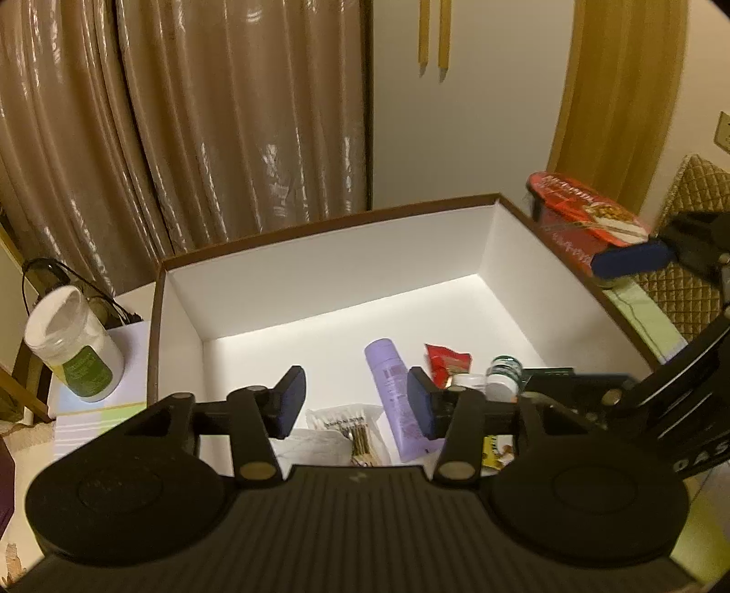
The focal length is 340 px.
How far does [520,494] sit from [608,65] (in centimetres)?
63.8

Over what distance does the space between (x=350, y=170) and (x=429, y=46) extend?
638 millimetres

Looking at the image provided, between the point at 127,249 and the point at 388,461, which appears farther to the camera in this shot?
the point at 127,249

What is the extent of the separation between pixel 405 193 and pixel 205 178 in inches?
27.54

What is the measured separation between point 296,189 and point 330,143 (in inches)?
8.73

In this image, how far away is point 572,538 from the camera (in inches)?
1.40

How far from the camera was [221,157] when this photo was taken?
1066 mm

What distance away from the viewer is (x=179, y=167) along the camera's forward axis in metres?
1.029

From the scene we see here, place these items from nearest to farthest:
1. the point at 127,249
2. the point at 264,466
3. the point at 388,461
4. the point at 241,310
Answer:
1. the point at 264,466
2. the point at 388,461
3. the point at 241,310
4. the point at 127,249

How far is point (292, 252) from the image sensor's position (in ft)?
0.972

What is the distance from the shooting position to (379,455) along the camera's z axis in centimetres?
24.9

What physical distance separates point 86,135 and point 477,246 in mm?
1206

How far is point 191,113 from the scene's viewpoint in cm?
90.4

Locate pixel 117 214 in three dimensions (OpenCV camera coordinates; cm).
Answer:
(-89.5, -28.3, 100.6)

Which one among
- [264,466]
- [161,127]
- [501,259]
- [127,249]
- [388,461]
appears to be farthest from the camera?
[127,249]

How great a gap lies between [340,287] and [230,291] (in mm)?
110

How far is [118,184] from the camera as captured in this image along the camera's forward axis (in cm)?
94.7

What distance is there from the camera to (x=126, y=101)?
756 mm

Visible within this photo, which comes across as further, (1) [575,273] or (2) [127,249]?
(2) [127,249]

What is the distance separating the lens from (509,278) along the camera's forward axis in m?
0.351

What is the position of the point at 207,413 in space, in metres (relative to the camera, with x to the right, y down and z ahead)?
(-0.045, 0.036, 0.089)

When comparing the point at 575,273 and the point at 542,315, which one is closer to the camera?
the point at 575,273

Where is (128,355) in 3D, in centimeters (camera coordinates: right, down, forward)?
(-26.2, 7.3, 31.8)
